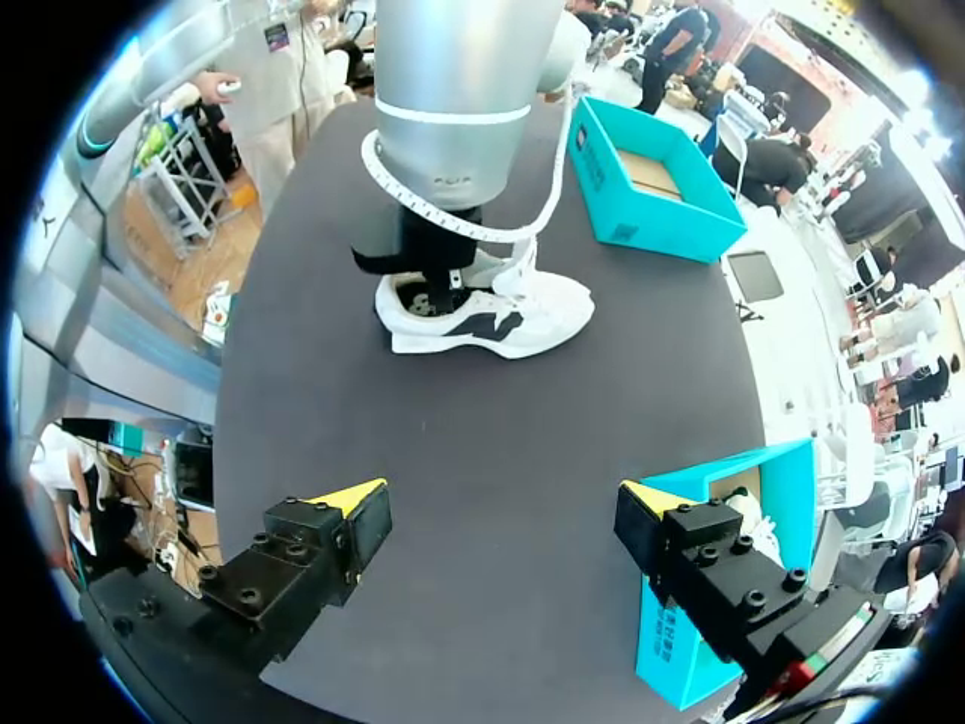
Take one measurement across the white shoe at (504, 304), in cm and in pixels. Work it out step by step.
True span ≈ 25.9 cm
Endpoints: (390, 332), (583, 286)
Span in pixels = √((583 − 390)² + (332 − 286)²) = 198 px
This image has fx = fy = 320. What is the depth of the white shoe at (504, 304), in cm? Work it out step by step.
Depth = focal length × true span ÷ span in pixels = 320 × 25.9 ÷ 198 = 41.9 cm
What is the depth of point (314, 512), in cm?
7.1
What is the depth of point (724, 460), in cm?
39.5
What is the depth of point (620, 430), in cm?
43.0
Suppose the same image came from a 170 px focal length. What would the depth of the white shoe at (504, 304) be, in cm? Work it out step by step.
Depth = focal length × true span ÷ span in pixels = 170 × 25.9 ÷ 198 = 22.2 cm
